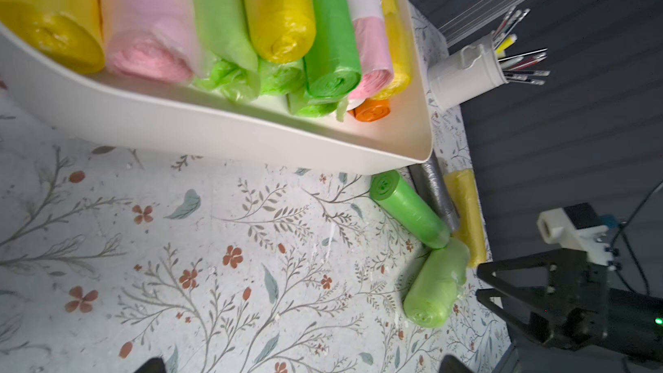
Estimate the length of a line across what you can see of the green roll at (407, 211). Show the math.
True size ≈ 3.9 cm
Edges: (398, 221), (421, 198)
Size in pixels = √((421 − 398)² + (221 − 198)²) = 33 px
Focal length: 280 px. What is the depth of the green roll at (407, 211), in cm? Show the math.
Depth = focal length × true size ÷ size in pixels = 280 × 3.9 ÷ 33 = 33.1 cm
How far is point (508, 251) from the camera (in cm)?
64.5
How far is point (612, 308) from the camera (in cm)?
24.7
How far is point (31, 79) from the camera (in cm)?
10.7
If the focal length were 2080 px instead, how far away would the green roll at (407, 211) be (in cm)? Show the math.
Depth = focal length × true size ÷ size in pixels = 2080 × 3.9 ÷ 33 = 245.8 cm
